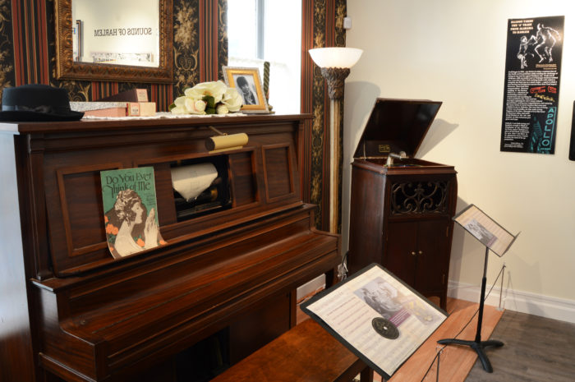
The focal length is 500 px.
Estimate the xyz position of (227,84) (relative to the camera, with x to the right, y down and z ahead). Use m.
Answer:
(-0.29, -0.52, 2.45)

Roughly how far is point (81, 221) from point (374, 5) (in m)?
3.22

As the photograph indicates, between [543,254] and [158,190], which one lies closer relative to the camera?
[158,190]

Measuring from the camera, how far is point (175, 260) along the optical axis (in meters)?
1.79

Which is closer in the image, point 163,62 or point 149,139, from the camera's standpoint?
point 149,139

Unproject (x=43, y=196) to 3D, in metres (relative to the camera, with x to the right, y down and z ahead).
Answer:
(-0.70, 0.02, 1.43)

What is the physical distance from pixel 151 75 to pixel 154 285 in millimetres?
1112

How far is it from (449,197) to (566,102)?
1.02m

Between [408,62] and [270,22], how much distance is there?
3.71 ft

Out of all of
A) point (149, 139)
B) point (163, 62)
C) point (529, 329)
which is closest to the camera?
point (149, 139)

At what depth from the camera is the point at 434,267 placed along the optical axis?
3525 millimetres

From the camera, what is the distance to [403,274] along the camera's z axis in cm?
345

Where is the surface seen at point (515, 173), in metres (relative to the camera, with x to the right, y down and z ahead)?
(1.66, -0.13, 3.64)

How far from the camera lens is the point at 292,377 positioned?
70.4 inches

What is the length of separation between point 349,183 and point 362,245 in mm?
827

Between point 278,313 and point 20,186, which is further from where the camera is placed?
point 278,313

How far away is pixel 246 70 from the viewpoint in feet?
8.19

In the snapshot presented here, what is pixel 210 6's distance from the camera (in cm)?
270

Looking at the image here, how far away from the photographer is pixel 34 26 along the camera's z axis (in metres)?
1.88

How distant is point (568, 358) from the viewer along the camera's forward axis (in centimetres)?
300

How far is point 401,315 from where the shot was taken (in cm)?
160

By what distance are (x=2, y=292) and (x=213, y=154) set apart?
89 cm

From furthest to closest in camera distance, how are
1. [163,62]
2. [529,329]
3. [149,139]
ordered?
[529,329], [163,62], [149,139]
